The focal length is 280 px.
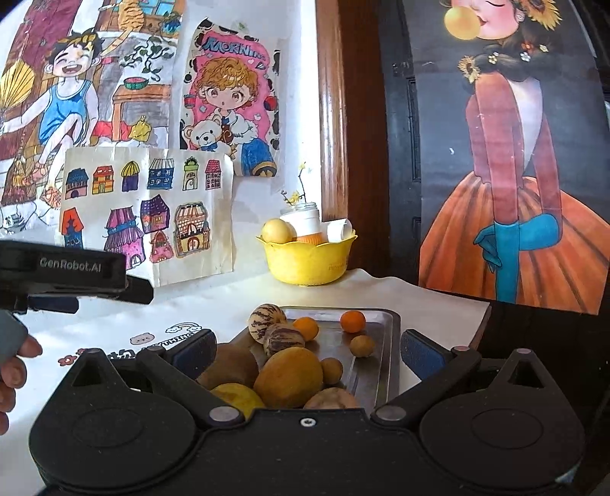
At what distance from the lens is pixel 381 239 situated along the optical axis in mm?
809

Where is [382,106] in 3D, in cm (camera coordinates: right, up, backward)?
(22.1, 46.4, -73.7)

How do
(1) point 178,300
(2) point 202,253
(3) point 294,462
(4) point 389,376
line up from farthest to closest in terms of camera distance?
(2) point 202,253 > (1) point 178,300 > (4) point 389,376 > (3) point 294,462

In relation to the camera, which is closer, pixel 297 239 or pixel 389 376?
pixel 389 376

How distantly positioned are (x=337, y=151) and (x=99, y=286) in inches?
24.21

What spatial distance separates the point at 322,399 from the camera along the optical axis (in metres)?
0.19

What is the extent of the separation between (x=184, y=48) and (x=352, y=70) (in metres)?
0.42

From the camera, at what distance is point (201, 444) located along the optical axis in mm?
45

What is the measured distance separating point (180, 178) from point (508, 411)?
0.57m

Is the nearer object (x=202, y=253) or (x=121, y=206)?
(x=121, y=206)

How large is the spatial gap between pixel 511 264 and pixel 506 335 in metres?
0.21

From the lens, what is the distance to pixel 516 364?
6.7 cm

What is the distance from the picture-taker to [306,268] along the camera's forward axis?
54.5 centimetres

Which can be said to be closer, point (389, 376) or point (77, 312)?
point (389, 376)

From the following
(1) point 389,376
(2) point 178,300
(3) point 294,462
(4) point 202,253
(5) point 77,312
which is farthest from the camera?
(4) point 202,253

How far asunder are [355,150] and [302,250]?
31.8 centimetres

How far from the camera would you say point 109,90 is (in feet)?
1.14

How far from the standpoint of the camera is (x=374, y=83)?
69.7cm

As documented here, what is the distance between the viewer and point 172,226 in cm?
49.6

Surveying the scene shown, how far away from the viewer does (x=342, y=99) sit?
60.4 centimetres

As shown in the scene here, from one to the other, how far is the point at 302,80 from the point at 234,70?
207 mm

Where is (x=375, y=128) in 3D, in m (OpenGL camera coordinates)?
(0.189, 0.375, -0.719)

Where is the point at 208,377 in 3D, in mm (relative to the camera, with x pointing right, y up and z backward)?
(-91, -105, -234)
